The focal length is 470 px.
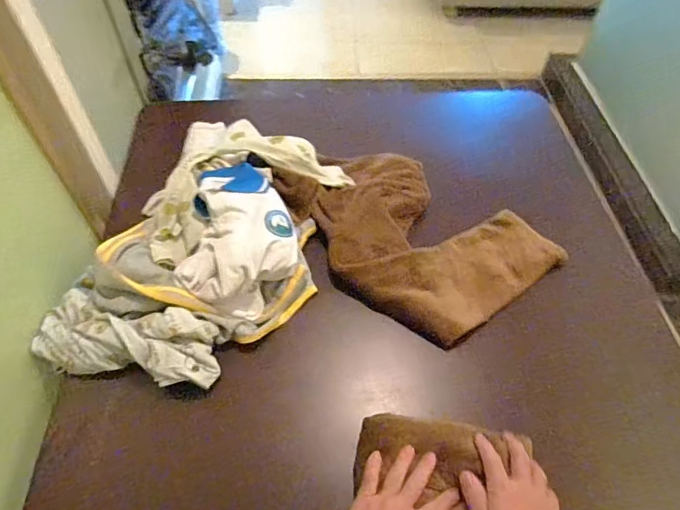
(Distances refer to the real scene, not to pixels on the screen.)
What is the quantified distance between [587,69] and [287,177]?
59.00 inches

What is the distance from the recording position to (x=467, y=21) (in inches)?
82.25

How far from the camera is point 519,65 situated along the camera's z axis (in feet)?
6.53

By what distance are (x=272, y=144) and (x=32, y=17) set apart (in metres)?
0.39

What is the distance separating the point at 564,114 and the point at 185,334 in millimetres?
1778

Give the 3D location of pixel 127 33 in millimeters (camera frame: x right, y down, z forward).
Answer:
(-442, -460, 976)

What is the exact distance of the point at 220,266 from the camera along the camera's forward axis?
70.3cm

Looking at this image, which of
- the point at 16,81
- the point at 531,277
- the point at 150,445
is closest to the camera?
the point at 16,81

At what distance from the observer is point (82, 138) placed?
2.651ft

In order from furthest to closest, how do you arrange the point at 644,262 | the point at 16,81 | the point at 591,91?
the point at 591,91, the point at 644,262, the point at 16,81

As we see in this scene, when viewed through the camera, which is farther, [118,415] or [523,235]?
[523,235]

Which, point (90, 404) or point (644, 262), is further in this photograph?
point (644, 262)

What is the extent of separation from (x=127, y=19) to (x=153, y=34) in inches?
5.56

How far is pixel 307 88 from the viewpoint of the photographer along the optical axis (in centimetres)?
191.7

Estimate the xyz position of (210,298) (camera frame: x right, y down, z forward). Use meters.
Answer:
(-0.197, 0.066, 0.711)

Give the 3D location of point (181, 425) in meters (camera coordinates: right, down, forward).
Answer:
(-0.263, 0.282, 0.778)

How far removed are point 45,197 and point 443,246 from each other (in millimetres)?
666

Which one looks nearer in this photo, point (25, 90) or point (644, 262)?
point (25, 90)

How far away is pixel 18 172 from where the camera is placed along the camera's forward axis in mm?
700

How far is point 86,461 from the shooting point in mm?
677

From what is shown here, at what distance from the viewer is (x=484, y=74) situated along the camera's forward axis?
2088 mm

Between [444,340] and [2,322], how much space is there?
2.202ft

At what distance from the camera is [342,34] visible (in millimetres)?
2243
